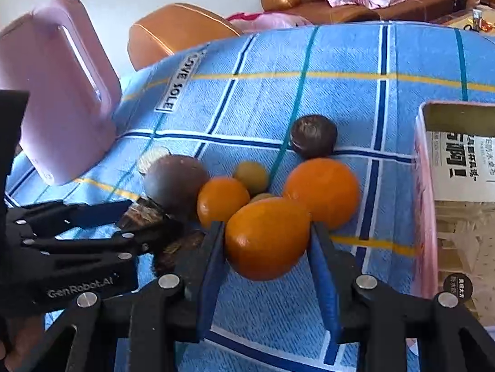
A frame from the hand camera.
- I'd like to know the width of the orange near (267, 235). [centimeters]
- about 3.4cm
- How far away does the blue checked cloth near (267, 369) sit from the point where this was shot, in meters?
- about 0.107m
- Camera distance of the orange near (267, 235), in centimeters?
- about 10.4cm
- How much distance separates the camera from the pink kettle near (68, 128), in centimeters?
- about 27.5cm
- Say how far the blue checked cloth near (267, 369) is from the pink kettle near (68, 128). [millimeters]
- about 320mm
